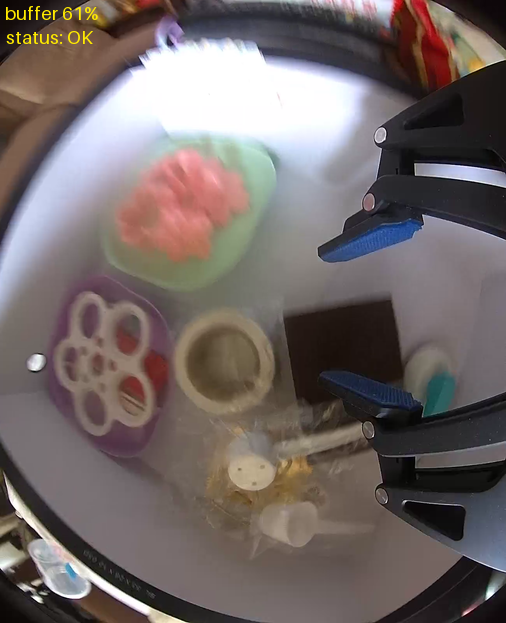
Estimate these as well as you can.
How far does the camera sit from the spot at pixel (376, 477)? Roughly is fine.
roughly 6 inches
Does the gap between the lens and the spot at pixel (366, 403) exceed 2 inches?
yes
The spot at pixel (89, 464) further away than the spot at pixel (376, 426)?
yes
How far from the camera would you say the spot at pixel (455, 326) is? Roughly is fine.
roughly 7 inches
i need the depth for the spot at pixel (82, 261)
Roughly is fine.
roughly 7 inches
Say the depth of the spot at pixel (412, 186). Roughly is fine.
roughly 2 inches
